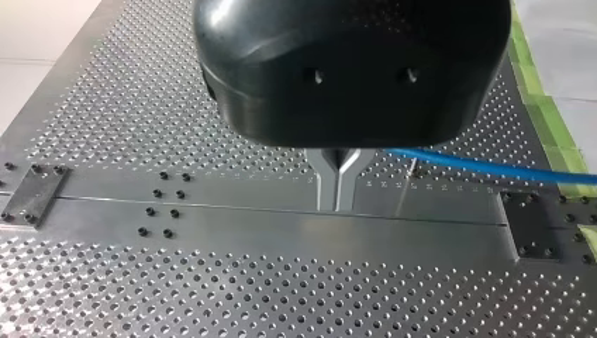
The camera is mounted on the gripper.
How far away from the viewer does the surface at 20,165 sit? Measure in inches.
Roughly 23.0 inches from the viewpoint.
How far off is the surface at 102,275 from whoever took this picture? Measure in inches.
It's roughly 19.0 inches from the lens.
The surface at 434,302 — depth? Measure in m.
0.469 metres from the camera.
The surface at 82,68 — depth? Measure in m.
Looks like 0.730 metres.
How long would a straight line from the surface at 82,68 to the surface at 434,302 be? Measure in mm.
I'd say 666 millimetres.
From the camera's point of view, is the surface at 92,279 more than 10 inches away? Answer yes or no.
yes
